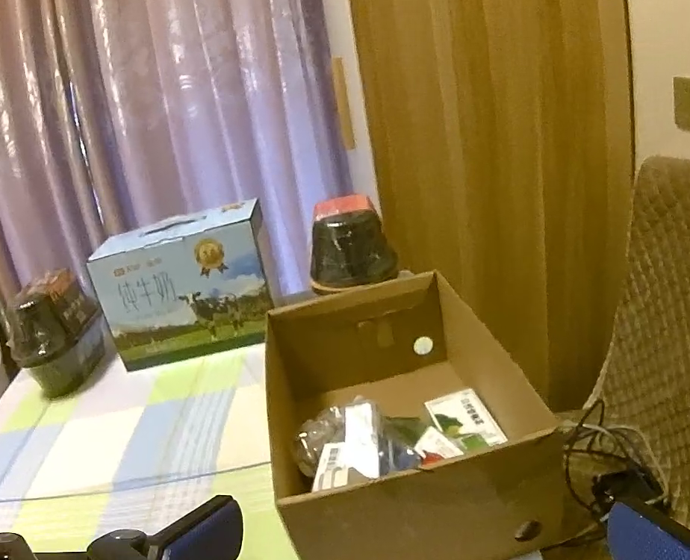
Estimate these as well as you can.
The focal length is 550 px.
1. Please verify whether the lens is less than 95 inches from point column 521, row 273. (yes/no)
Yes
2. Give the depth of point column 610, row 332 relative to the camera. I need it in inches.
Around 43.8 inches
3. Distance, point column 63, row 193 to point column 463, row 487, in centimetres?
Around 171.5 centimetres
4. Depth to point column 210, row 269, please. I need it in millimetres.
Around 818 millimetres
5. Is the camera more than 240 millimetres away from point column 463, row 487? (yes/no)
Yes
